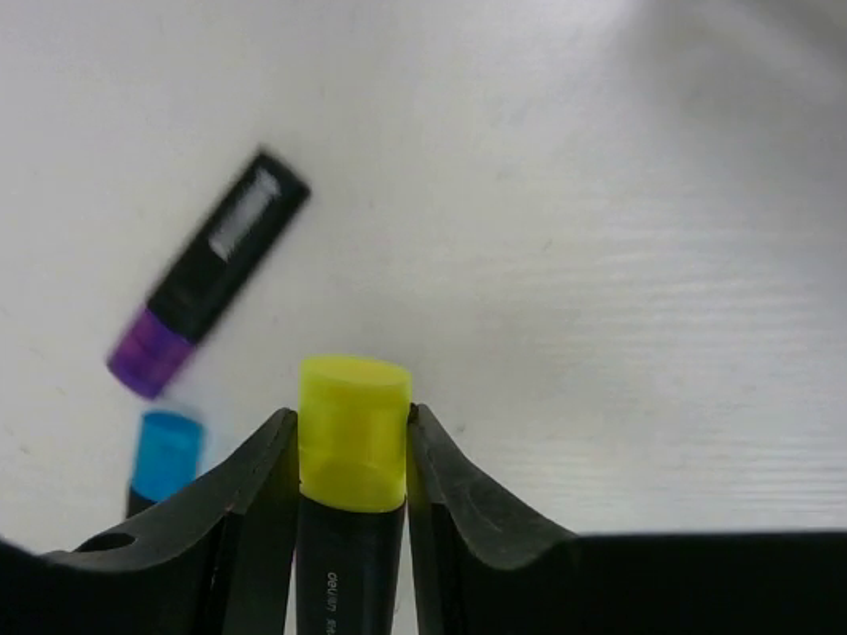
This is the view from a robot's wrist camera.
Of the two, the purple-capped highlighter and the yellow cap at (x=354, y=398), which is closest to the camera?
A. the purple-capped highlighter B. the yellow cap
B.
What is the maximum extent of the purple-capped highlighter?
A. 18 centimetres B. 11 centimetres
B.
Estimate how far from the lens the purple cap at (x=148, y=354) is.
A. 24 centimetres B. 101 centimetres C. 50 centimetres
A.
